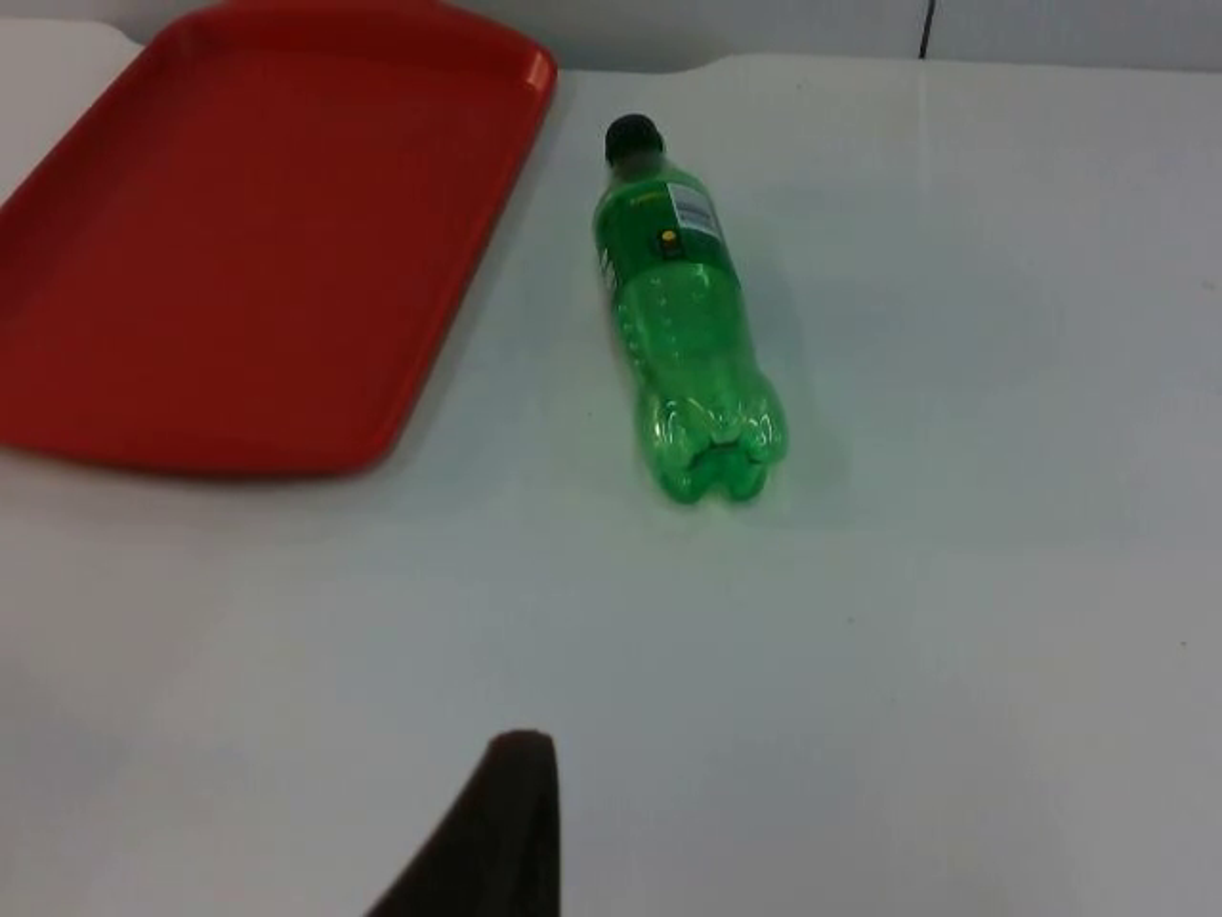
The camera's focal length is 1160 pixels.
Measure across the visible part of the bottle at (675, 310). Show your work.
Actual span ≈ 5.6 cm
Edges: (619, 329), (740, 289)
Apparent span = √((740 − 619)² + (329 − 289)²) = 127 px
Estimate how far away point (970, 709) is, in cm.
43.0
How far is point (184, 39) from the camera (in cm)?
71.8
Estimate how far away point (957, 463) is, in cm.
50.6
